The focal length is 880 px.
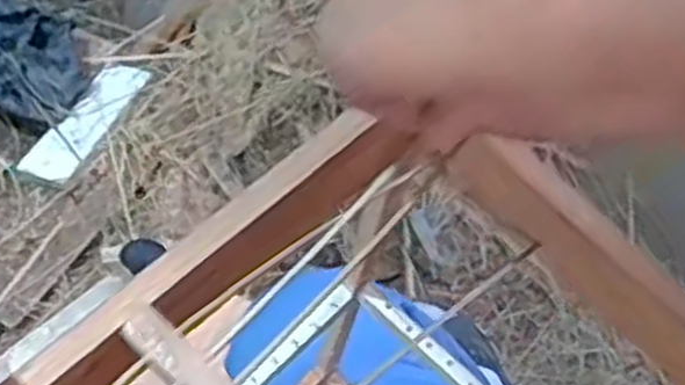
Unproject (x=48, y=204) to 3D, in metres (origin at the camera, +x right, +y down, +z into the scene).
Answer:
(-0.410, 0.020, 1.253)

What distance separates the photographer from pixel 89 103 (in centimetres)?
129.8

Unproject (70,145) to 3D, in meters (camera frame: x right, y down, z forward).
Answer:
(-0.380, -0.062, 1.267)

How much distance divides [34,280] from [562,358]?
0.697 meters

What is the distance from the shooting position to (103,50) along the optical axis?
1371 mm

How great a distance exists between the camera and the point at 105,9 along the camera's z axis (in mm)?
1493

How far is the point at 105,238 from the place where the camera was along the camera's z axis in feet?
3.901

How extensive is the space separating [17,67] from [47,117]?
0.087 meters

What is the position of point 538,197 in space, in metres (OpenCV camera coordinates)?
(0.054, 0.002, 0.244)

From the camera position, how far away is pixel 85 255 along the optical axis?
3.915ft

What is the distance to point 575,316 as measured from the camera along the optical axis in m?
1.078

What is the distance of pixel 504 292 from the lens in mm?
1144

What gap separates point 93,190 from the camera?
1244 mm

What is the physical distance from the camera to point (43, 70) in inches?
51.93

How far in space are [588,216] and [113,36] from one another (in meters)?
1.244
